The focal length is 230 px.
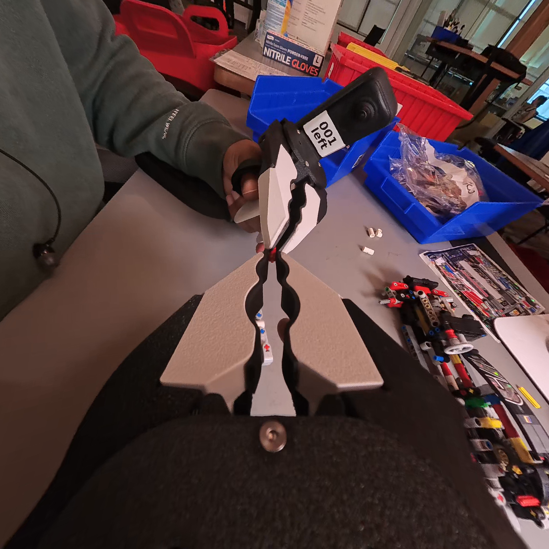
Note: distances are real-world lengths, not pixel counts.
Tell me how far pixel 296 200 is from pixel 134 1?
0.784 m

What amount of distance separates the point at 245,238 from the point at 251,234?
12 mm

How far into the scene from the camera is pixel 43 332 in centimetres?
17.2

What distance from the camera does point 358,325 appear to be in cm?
8.2

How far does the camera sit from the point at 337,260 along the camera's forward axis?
0.322 m

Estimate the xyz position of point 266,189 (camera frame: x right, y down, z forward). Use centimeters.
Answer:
(-0.6, -6.2, 16.7)

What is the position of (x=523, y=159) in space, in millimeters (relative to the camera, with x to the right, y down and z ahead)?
(1752, -811, 1623)

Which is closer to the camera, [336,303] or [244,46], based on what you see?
[336,303]

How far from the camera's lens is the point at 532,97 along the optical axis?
413.1 cm

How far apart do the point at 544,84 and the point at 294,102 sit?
652.7 cm

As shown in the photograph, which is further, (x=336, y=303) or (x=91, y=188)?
(x=91, y=188)

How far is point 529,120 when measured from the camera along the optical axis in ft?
13.722

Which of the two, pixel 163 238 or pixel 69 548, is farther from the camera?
pixel 163 238

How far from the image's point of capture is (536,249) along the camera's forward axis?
2.379 metres

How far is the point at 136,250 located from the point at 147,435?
22.8 cm

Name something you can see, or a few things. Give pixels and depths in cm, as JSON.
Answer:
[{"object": "part-built lego car", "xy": [451, 335], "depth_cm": 22.8}]

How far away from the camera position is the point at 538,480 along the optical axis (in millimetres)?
161

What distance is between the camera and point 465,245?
0.469 metres
